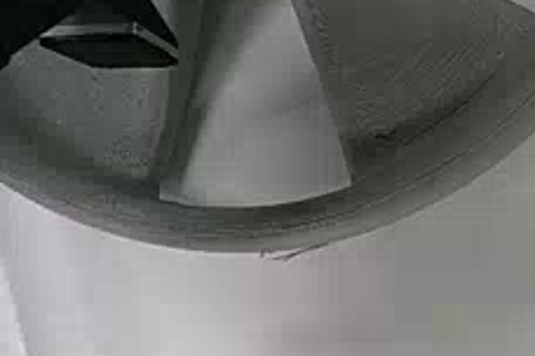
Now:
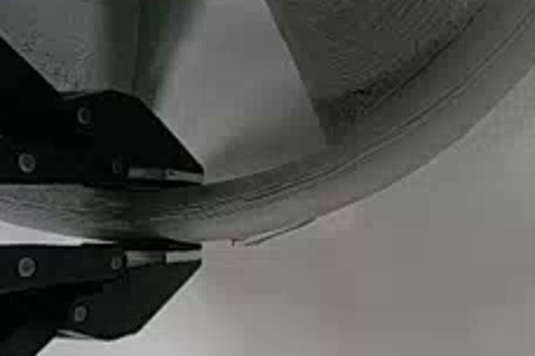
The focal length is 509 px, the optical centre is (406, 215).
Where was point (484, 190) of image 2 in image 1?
[487, 226]
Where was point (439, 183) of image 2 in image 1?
[449, 217]
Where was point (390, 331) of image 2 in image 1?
[395, 341]
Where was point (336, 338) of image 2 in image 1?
[348, 343]
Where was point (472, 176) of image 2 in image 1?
[478, 213]
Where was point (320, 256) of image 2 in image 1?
[339, 271]
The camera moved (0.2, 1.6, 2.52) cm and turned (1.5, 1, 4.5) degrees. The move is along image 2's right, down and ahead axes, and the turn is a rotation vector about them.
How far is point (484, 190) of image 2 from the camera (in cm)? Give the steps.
Same point in image 1: (487, 226)
Lens distortion: small
Without the rotation = (487, 226) rotated by (-1.5, -1, -4.5) degrees = (479, 233)
Parallax in y = 233 - 190 = 43 px
Pixels from centre = 233 - 215 = 18 px
Depth = (focal length × move down - pixels from centre × move ahead) / parallax = (509 × 1.6 - 18 × 2.52) / 43 = (814.4 - 45.36) / 43 = 769.04 / 43 = 17.9 cm
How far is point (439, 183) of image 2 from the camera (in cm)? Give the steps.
Same point in image 1: (449, 217)
Lens distortion: small
Without the rotation = (449, 217) rotated by (-1.5, -1, -4.5) degrees = (441, 227)
Parallax in y = 227 - 183 = 44 px
Pixels from centre = 227 - 215 = 12 px
Depth = (focal length × move down - pixels from centre × move ahead) / parallax = (509 × 1.6 - 12 × 2.52) / 44 = (814.4 - 30.24) / 44 = 784.16 / 44 = 17.8 cm
